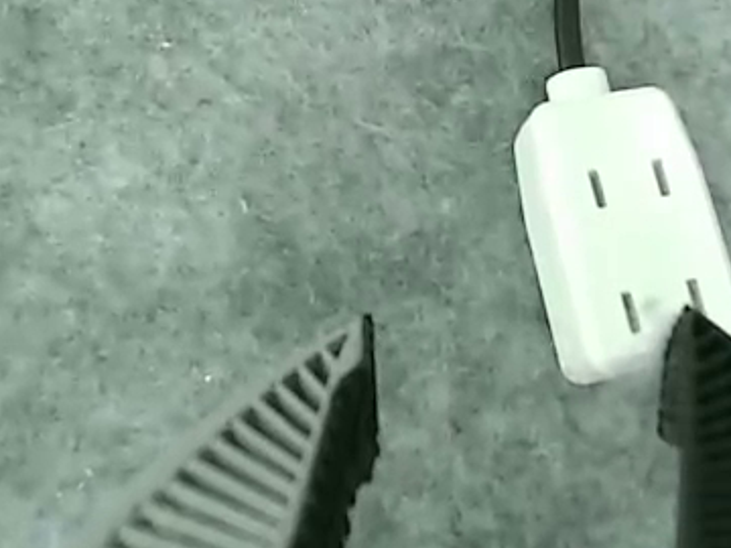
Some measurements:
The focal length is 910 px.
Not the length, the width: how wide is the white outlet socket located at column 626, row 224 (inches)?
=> Around 1.3 inches across.
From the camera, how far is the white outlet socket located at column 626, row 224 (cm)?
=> Its depth is about 15.8 centimeters.
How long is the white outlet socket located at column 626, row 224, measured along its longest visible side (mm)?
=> Approximately 54 millimeters.
